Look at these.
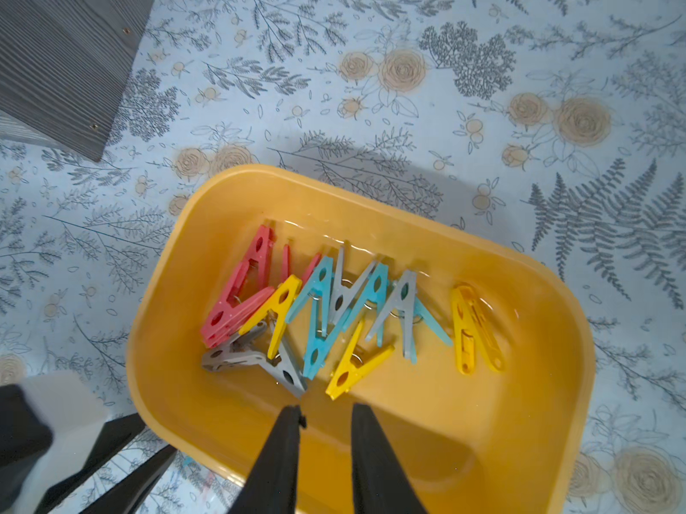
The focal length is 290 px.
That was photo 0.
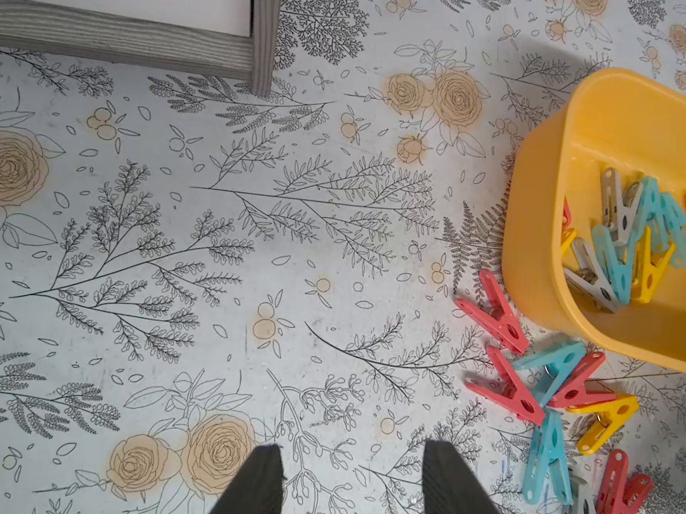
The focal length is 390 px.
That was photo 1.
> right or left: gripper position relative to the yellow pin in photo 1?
Left
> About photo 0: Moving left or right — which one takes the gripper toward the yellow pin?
Right
